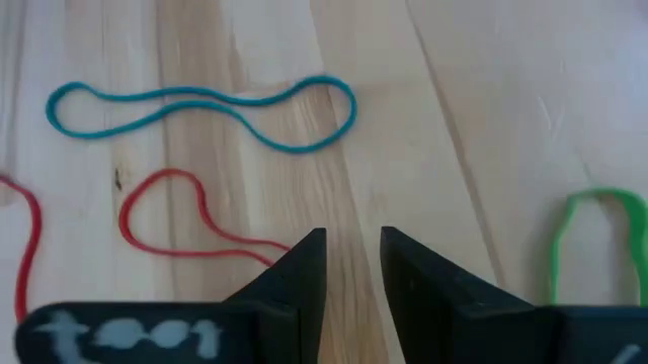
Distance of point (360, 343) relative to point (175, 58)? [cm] Approximately 15.0cm.
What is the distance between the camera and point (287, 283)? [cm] The camera is 6.7cm from point (287, 283).
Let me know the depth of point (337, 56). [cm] 14.5cm from the camera.
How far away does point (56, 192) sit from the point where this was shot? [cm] Estimated at 14.6cm.
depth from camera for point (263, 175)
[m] I'd estimate 0.135m.
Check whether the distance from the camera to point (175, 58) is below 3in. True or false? False.
